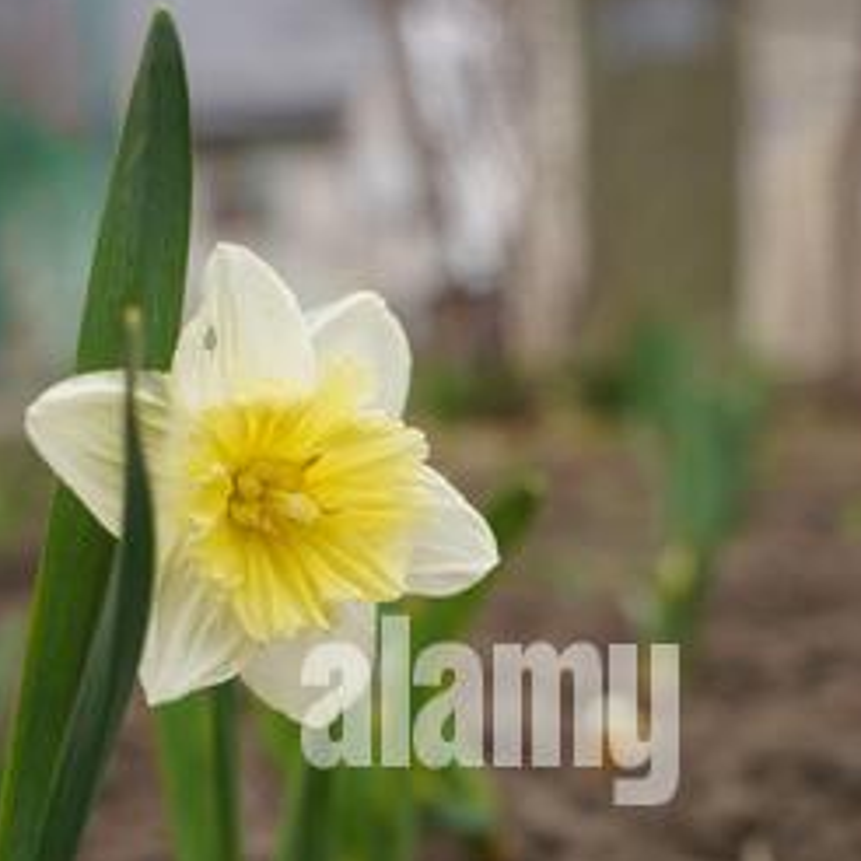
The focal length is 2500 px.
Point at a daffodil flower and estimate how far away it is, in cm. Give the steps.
Position in the image: (271, 484)
Edges: (208, 264), (344, 705)
Size in the image = sqrt((344 - 208)^2 + (705 - 264)^2) = 461 px
Real size: about 7.4 cm
Distance from the camera = focal length * real size / size in the image = 2500 * 7.4 / 461 = 40.1 cm
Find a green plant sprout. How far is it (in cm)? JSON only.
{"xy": [421, 799], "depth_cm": 64.7}
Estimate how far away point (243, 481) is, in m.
0.401
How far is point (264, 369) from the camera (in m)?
0.399
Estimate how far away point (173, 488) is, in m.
0.397
